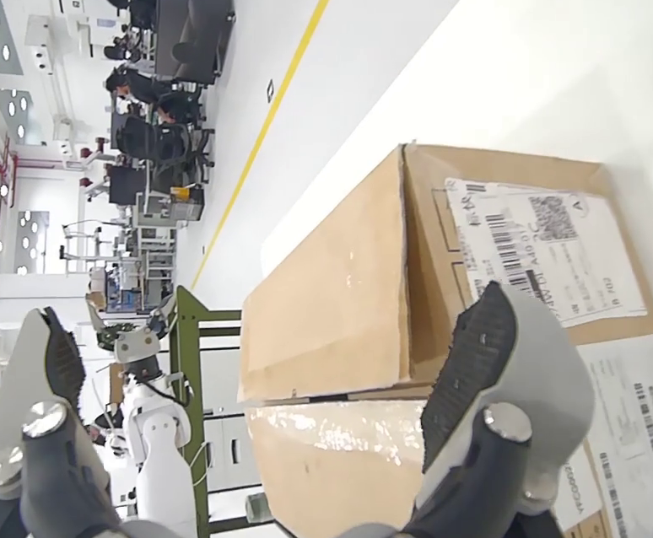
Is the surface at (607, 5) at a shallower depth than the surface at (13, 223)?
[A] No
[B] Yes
[B] Yes
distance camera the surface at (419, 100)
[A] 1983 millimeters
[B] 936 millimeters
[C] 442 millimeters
[C] 442 millimeters
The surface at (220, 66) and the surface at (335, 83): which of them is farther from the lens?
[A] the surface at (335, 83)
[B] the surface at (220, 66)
[B] the surface at (220, 66)
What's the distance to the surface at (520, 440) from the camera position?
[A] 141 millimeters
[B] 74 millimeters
[B] 74 millimeters
